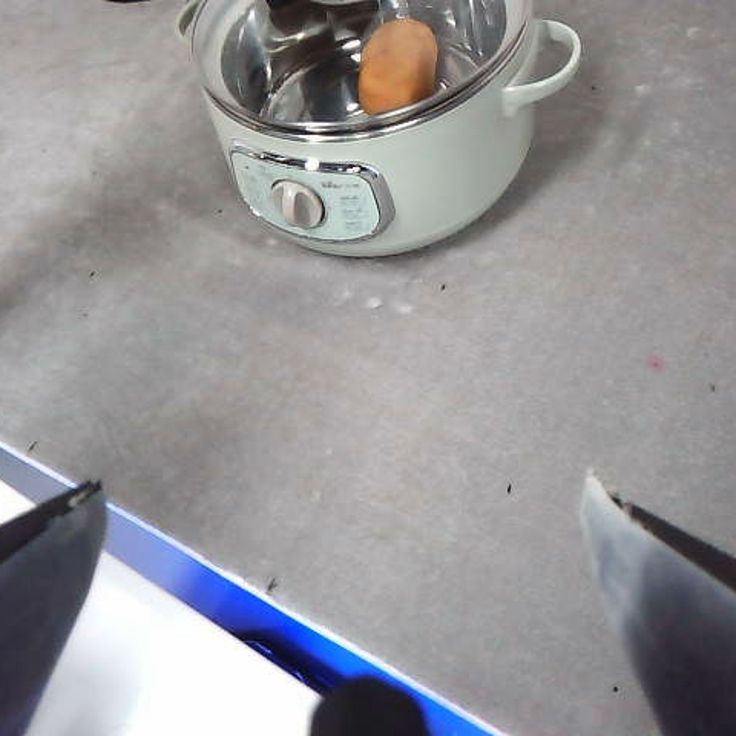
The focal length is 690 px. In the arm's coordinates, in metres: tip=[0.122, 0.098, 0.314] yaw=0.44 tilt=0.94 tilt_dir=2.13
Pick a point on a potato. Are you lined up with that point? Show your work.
Potato: pixel (399, 65)
Spot straight below the gripper: (434, 696)
Gap right in the image ~ 0.000 m
Gap up in the image ~ 0.408 m
Image right, in the arm's axes = (cos(yaw), sin(yaw)) = (cos(0.44), sin(0.44)) = (0.905, 0.426)
Image up, in the arm's axes = (-sin(yaw), cos(yaw)) = (-0.426, 0.905)
Move = gap right * image right + gap up * image up = 0.000 * (0.905, 0.426) + 0.408 * (-0.426, 0.905) = (-0.174, 0.369) m
Goal = tip + move = (0.122, 0.098) + (-0.174, 0.369) = (-0.052, 0.467) m
Distance to move = sqrt((-0.174)**2 + 0.369**2) = 0.408 m
Lined up (within 0.02 m)? 0.408 >= 0.02, so no
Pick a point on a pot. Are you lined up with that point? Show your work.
Pot: pixel (377, 169)
Spot straight below the gripper: (434, 696)
Gap right in the image ~ -0.016 m
Gap up in the image ~ 0.295 m
Image right, in the arm's axes = (cos(yaw), sin(yaw)) = (cos(0.44), sin(0.44)) = (0.905, 0.426)
Image up, in the arm's axes = (-sin(yaw), cos(yaw)) = (-0.426, 0.905)
Move = gap right * image right + gap up * image up = -0.016 * (0.905, 0.426) + 0.295 * (-0.426, 0.905) = (-0.140, 0.260) m
Goal = tip + move = (0.122, 0.098) + (-0.140, 0.260) = (-0.018, 0.358) m
Distance to move = sqrt((-0.140)**2 + 0.260**2) = 0.295 m
Lined up (within 0.02 m)? 0.295 >= 0.02, so no
